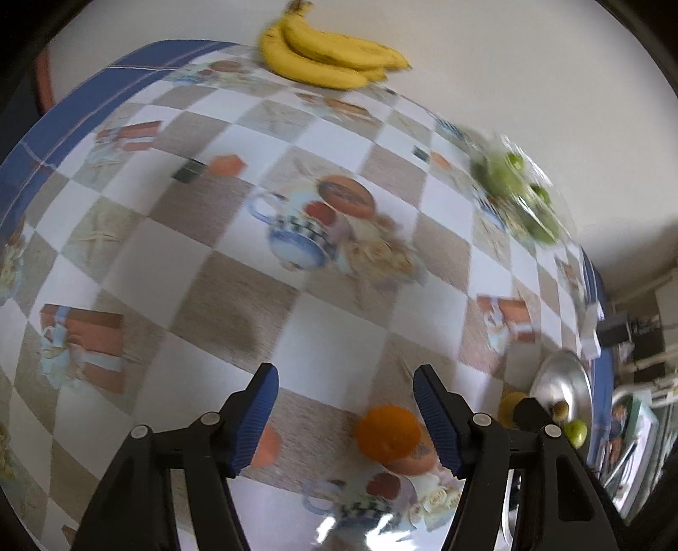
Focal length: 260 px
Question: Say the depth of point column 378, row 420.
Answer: ~0.132 m.

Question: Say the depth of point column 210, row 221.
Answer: ~0.162 m.

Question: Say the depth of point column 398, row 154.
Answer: ~0.250 m.

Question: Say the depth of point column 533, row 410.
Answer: ~0.109 m.

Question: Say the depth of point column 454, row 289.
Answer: ~0.214 m.

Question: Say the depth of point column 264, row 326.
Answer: ~0.154 m.

